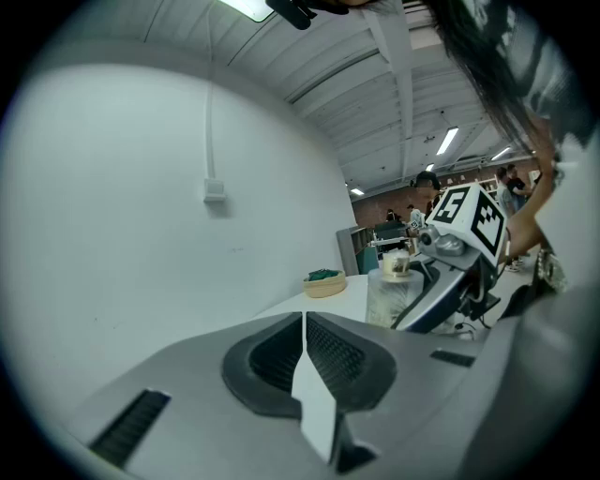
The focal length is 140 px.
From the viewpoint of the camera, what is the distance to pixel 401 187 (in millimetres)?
3669

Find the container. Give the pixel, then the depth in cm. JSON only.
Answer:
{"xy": [388, 296], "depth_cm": 13.5}

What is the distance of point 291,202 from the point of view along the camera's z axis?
932 mm

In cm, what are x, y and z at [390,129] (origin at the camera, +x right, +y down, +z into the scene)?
(156.4, -194.4, 186.3)

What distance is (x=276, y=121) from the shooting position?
3.173 ft

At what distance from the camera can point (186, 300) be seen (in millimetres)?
399

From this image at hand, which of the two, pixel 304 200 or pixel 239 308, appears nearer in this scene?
pixel 239 308

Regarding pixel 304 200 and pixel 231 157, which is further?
pixel 304 200

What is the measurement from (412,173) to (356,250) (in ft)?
14.045

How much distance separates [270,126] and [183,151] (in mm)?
729

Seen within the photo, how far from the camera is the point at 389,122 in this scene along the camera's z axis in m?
1.702

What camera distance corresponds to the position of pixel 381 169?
3256mm

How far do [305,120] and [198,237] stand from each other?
5.812 feet

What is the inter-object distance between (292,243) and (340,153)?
2.483 meters

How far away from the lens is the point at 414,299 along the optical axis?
0.124 metres

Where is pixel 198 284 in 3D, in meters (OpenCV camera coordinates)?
(-0.380, 0.163, 0.444)

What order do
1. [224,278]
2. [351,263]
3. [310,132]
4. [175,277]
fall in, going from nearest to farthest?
1. [175,277]
2. [224,278]
3. [351,263]
4. [310,132]

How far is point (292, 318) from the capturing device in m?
0.093
